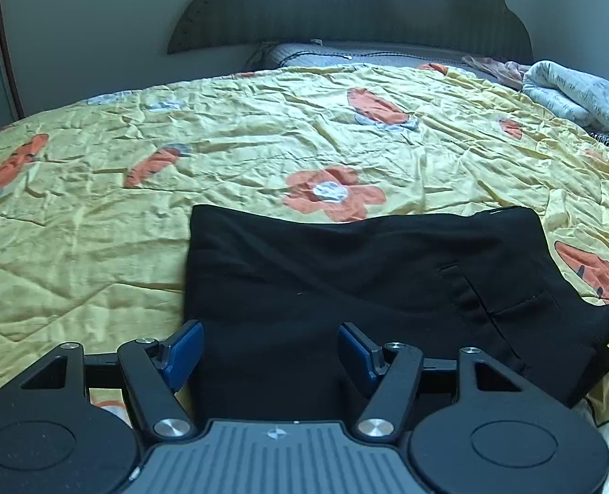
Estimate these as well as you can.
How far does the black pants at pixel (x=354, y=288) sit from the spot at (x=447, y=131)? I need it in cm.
About 37.1 cm, straight-line.
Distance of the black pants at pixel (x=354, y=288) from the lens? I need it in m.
I'd say 0.205 m.
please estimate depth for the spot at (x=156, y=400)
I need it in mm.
67 mm.
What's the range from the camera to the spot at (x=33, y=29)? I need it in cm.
Roughly 88.6 cm.
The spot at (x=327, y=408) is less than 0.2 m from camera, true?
Yes
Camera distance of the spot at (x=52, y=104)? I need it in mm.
That's 1130 mm.
